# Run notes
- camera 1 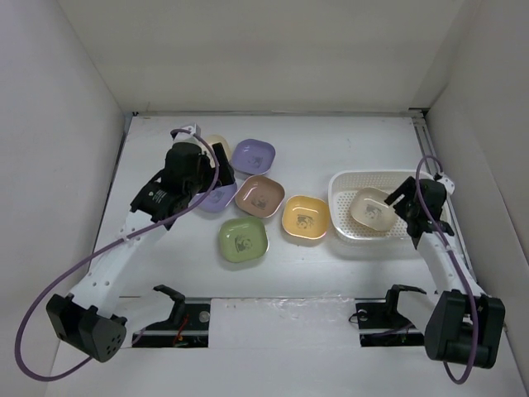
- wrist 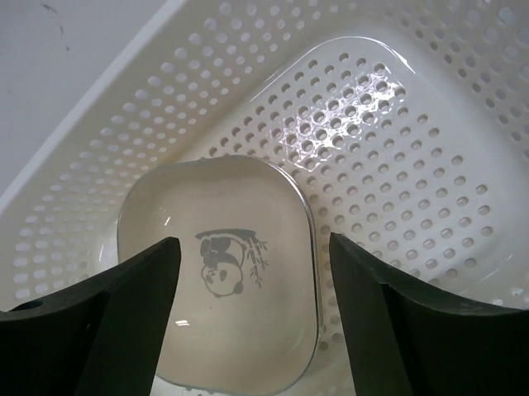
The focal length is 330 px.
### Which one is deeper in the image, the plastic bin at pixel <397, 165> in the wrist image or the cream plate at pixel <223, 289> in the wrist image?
the cream plate

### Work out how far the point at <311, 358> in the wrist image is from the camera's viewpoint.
roughly 213 millimetres

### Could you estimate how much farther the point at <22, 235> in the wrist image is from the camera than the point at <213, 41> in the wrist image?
roughly 37 millimetres

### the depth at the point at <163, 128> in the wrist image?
roughly 223 millimetres

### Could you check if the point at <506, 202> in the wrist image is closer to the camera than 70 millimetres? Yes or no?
no

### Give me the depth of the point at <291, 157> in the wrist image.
roughly 225 millimetres

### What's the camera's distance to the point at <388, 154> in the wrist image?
roughly 203 millimetres

